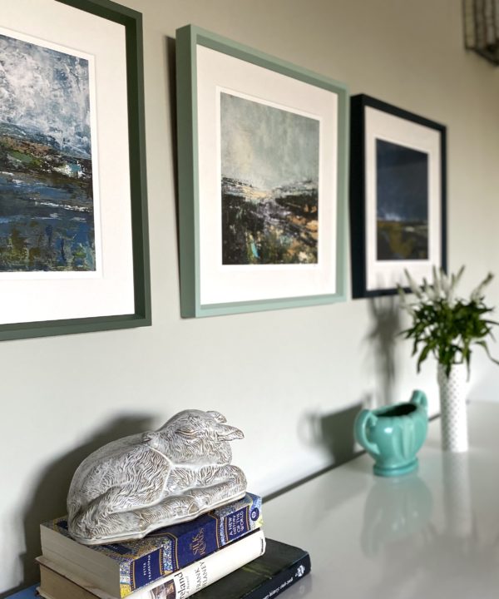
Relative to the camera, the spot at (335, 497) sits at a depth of 135 cm.
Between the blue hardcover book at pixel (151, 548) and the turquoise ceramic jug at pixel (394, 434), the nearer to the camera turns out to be the blue hardcover book.
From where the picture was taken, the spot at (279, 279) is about 136 cm away.
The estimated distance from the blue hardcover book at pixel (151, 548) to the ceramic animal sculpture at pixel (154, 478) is 8 cm.
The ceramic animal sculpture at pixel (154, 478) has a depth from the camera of 104 cm.
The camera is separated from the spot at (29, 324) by 107 cm.
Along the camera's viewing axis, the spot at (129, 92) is 115 cm out.
